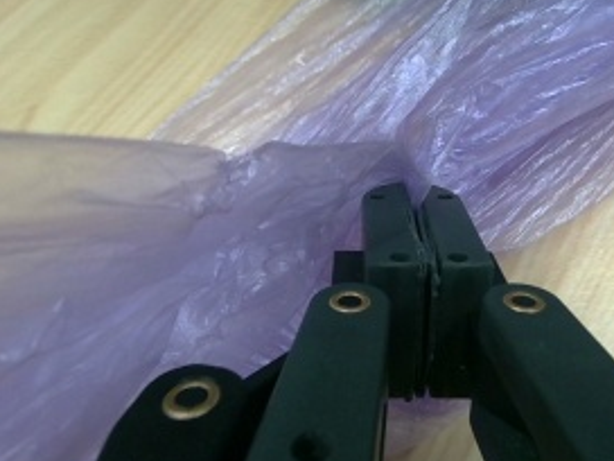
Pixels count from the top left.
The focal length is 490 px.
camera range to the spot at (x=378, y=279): 7.9 centimeters
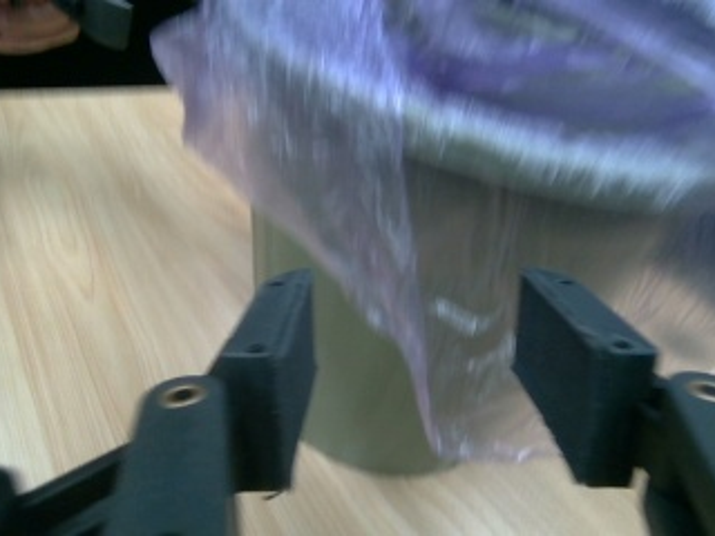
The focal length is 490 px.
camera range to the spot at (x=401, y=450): 24.3 centimeters
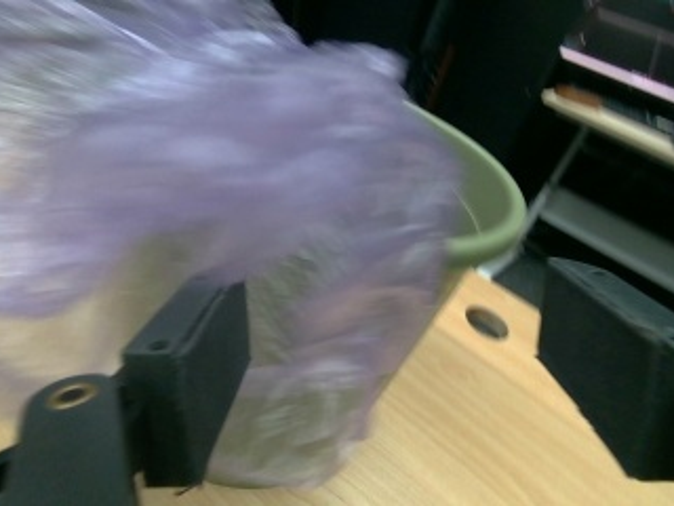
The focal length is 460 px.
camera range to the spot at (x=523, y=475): 33.6 centimeters
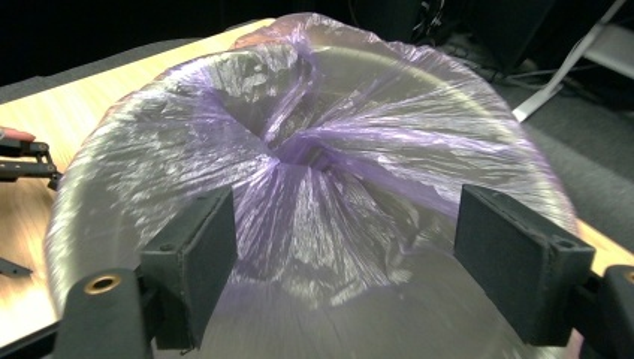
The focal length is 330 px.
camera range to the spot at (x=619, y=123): 161.5 centimeters
